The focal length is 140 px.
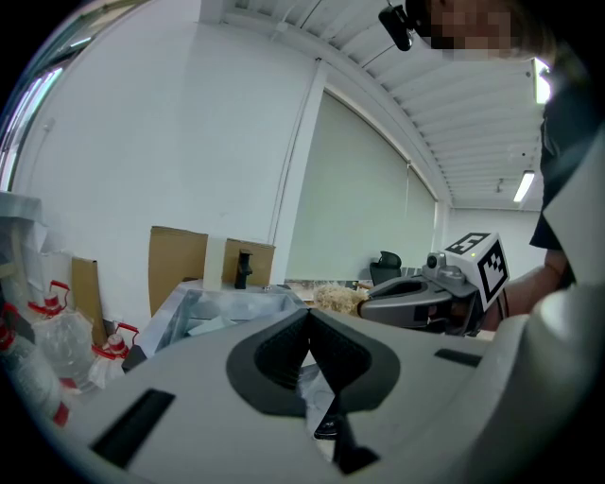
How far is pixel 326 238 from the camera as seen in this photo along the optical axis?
1.149m

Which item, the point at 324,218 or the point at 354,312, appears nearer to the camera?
the point at 354,312

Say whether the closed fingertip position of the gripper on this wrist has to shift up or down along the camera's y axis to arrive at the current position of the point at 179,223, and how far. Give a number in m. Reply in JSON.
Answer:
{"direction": "up", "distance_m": 0.131}

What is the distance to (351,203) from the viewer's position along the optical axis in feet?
4.149

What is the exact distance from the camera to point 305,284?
1074 millimetres

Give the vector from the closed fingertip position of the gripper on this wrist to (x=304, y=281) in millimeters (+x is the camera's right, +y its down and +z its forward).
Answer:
(-9, 262, 959)

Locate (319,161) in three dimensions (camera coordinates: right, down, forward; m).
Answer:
(0.115, -0.645, 1.069)

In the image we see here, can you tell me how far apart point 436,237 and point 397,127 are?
2.779 meters

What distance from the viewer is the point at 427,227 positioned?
2.433 m

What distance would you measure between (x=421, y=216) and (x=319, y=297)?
9.859 feet

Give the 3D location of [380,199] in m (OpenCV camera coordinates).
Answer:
(0.869, -0.466, 1.499)

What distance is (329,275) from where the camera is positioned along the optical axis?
3.890 ft

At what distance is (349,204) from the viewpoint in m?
1.255

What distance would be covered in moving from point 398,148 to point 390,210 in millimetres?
1031

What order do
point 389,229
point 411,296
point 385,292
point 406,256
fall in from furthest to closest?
point 406,256 → point 389,229 → point 385,292 → point 411,296

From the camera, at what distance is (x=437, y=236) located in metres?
2.765

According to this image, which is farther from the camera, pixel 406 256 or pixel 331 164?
pixel 406 256

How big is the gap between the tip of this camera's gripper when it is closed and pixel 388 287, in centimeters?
12.1

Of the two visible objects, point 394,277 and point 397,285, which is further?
point 394,277

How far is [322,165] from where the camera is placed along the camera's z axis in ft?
3.568

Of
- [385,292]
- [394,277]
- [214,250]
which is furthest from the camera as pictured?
[394,277]

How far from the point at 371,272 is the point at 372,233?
441 millimetres

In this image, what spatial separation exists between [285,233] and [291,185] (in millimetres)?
276

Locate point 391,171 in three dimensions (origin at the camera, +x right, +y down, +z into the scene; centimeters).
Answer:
(115.9, -92.0, 162.4)

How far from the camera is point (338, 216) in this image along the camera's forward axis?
3.936 feet

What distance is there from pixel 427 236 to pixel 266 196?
10.756ft

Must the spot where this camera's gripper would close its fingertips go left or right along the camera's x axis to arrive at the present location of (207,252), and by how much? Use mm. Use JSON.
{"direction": "left", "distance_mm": 366}
